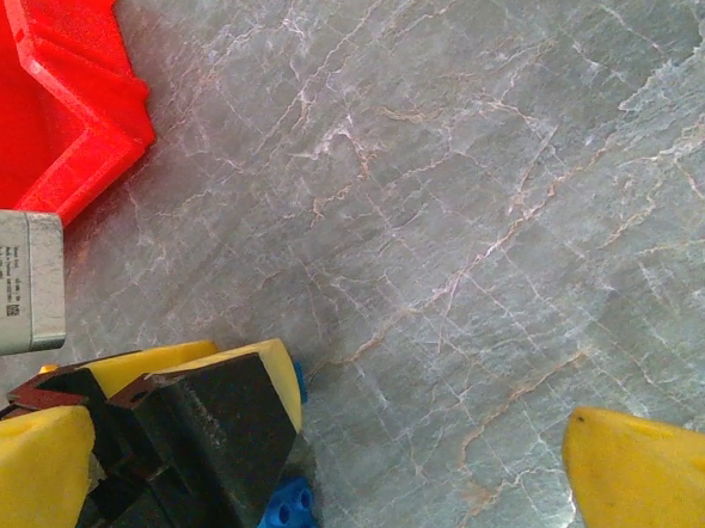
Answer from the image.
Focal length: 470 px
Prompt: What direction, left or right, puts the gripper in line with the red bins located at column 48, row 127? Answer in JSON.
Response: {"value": "left"}

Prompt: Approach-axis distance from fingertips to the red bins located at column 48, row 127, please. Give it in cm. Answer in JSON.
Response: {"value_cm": 29}

